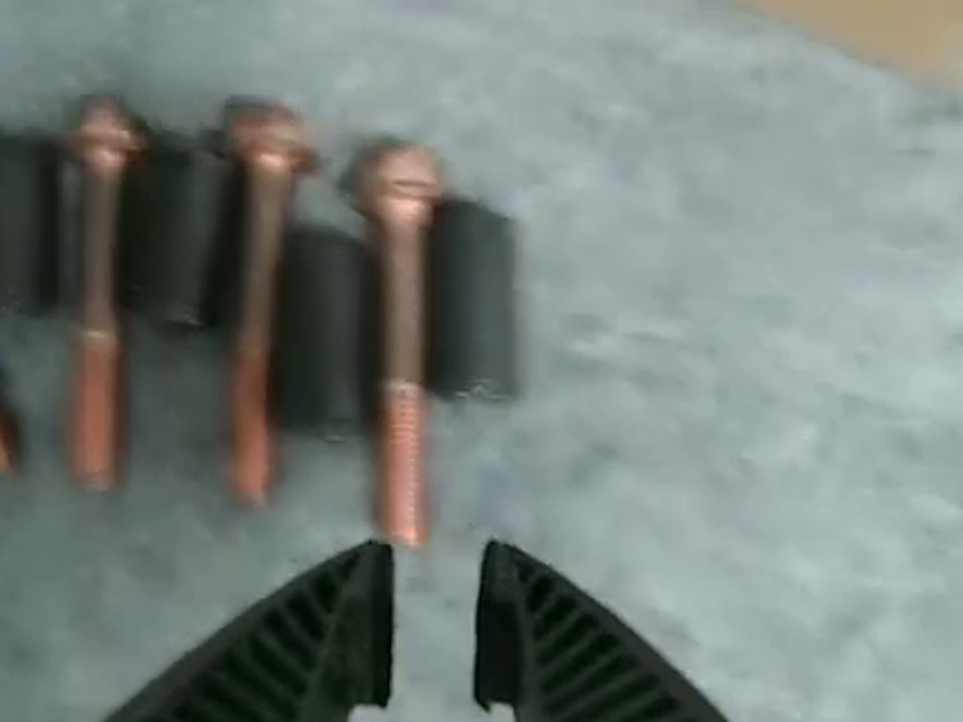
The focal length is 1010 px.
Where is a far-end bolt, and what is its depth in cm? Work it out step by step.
Position in the image: (109, 136)
Edge pixels: (106, 97), (106, 486)
Size in the image = 486 - 97 = 389 px
Physical size ~ 7.6 cm
Depth = focal length * physical size / size in the image = 1010 * 7.6 / 389 = 19.7 cm
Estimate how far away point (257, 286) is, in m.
0.197
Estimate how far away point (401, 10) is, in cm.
21.3
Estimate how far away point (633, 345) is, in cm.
19.9
